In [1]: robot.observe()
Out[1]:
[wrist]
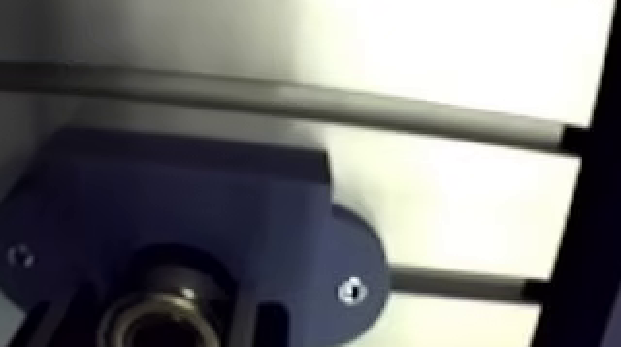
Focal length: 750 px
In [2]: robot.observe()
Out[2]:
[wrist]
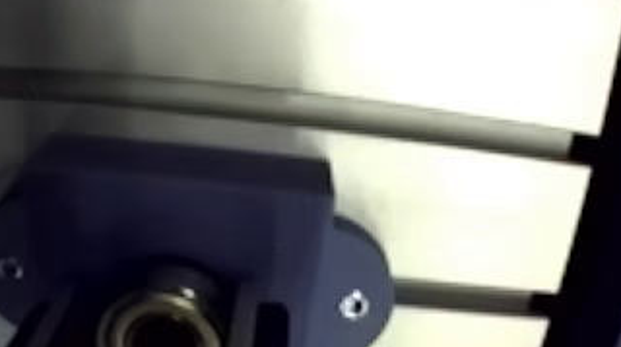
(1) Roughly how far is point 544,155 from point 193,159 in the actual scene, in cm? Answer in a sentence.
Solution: The segment joining point 544,155 and point 193,159 has a length of 10cm.
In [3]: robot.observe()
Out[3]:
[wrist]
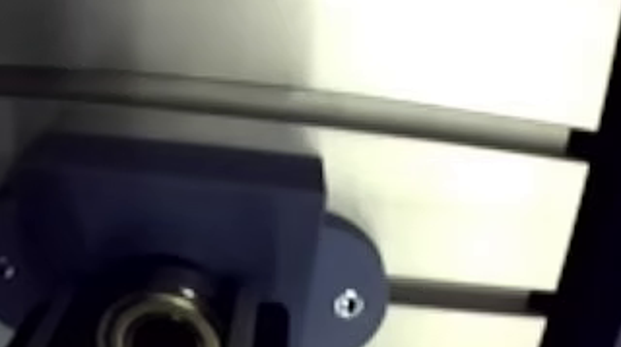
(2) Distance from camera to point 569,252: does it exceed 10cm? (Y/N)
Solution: Y
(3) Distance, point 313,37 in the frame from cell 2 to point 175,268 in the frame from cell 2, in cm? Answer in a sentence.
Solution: The real-world distance between point 313,37 in the frame from cell 2 and point 175,268 in the frame from cell 2 is approximately 7cm.
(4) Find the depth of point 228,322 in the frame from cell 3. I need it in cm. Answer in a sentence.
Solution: In camera coordinates, point 228,322 in the frame from cell 3 has a depth of 17cm.
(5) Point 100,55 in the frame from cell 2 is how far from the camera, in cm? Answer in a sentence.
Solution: From the look of it, point 100,55 in the frame from cell 2 is 18cm from the camera.
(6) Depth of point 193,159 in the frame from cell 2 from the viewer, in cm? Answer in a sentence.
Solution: The image puts point 193,159 in the frame from cell 2 at a depth of 18cm.
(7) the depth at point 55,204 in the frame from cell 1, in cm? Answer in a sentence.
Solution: Point 55,204 in the frame from cell 1 has a depth from the camera of 18cm.
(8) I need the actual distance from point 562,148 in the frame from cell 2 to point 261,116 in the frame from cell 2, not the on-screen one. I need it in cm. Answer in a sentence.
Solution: From point 562,148 in the frame from cell 2 to point 261,116 in the frame from cell 2 it is 9cm.
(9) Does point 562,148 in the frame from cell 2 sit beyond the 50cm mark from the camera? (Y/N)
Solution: N
